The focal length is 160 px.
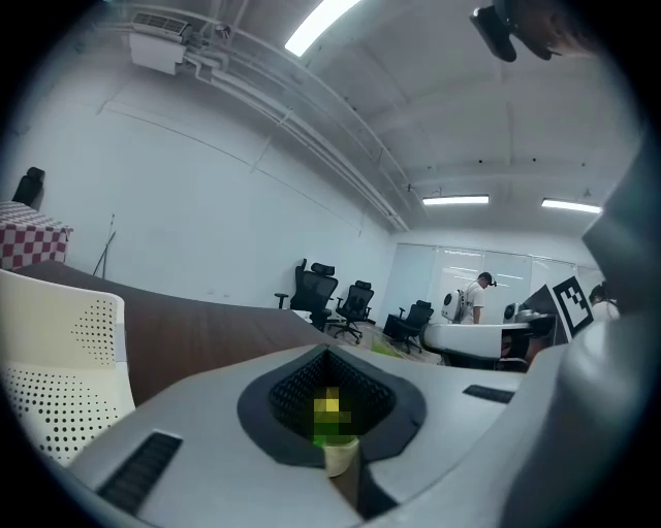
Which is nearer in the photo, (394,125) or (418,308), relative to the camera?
(394,125)

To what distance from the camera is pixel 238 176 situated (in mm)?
1692

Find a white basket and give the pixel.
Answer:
(62,382)

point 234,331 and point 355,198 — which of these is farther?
point 355,198

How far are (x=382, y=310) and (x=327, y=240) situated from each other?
2.358 meters

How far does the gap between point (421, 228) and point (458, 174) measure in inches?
62.11

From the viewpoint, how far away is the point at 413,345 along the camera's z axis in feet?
9.145

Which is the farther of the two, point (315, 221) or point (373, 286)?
point (373, 286)

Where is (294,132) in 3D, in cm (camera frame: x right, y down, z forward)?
(-46.7, -176.4, 170.0)

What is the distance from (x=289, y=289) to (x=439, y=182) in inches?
139.28

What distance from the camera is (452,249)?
2977mm

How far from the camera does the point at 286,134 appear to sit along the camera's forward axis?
1.968 metres

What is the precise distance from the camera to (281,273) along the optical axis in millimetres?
2289

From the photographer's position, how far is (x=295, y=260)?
2.416m

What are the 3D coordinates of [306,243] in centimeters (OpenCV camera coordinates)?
(-38.1, -31.9, 249.8)

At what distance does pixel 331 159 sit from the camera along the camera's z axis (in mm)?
2058

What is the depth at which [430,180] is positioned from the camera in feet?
8.766

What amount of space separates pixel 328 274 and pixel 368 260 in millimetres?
1798
